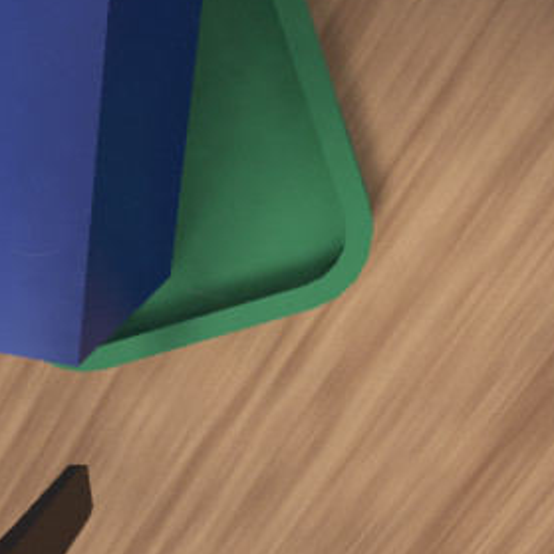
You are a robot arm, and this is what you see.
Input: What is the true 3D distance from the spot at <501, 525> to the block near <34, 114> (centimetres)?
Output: 15.0 centimeters
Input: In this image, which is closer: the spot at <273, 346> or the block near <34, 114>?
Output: The block near <34, 114>
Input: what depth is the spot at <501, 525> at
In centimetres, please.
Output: 17.0 centimeters
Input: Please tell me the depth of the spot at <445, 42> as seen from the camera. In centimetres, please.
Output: 13.4 centimeters
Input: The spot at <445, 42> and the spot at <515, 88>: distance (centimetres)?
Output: 1.9 centimeters
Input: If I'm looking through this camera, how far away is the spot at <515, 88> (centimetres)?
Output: 13.5 centimeters
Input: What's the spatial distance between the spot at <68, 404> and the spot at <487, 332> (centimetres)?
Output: 11.0 centimeters
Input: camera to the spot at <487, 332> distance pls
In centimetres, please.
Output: 15.4 centimeters
